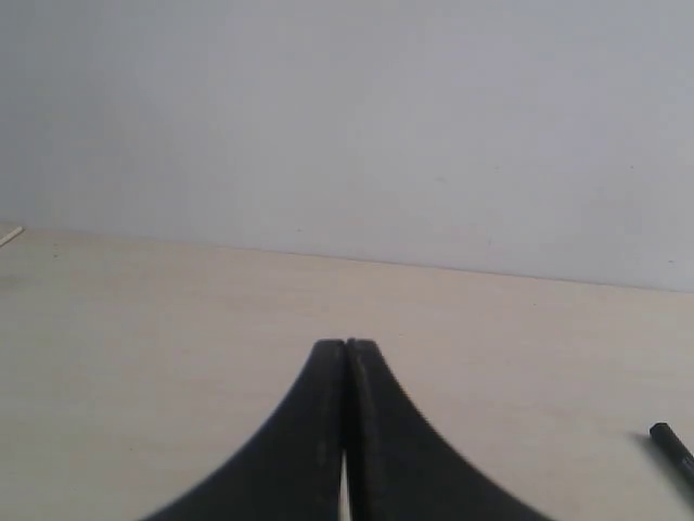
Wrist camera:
closest between the spot at (35, 377) and the spot at (526, 90):
the spot at (35, 377)
the spot at (371, 163) z distance from camera:
25 inches
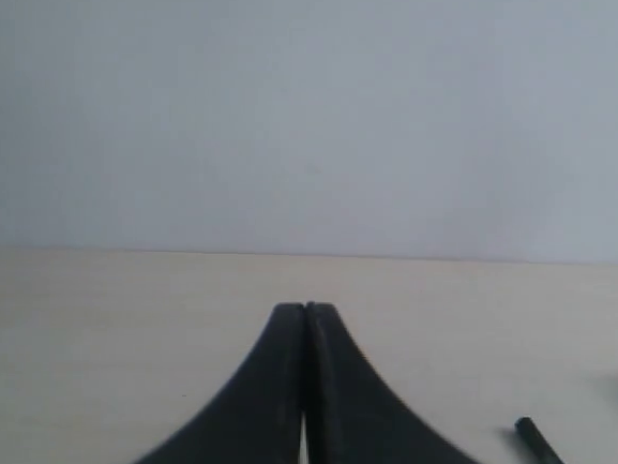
closest between the spot at (294, 258) and the spot at (20, 69):
the spot at (20, 69)
the spot at (132, 289) z distance from camera:
23 inches
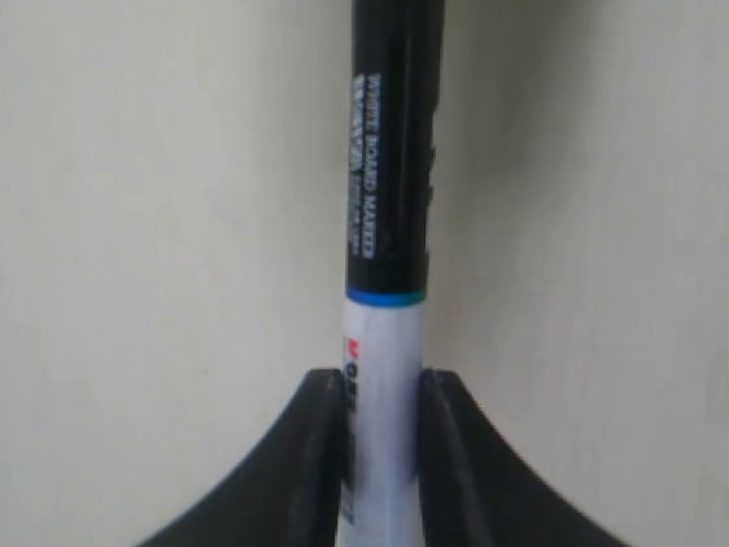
closest between the spot at (631, 385) and the spot at (29, 464):
the spot at (631, 385)
the spot at (453, 152) z distance from camera:
5 inches
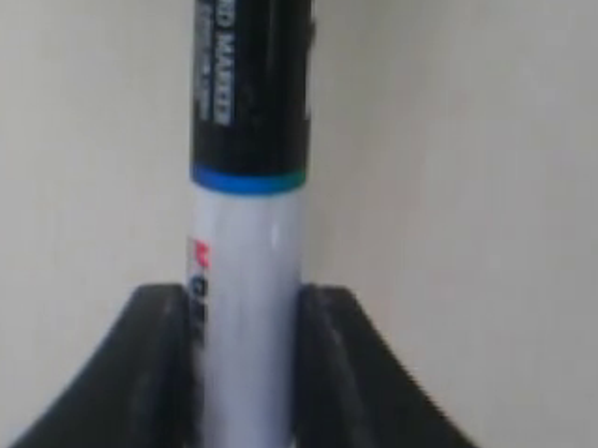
closest between the spot at (557, 130) and the spot at (184, 227):
the spot at (557, 130)
the spot at (255, 304) z distance from camera:
4 inches
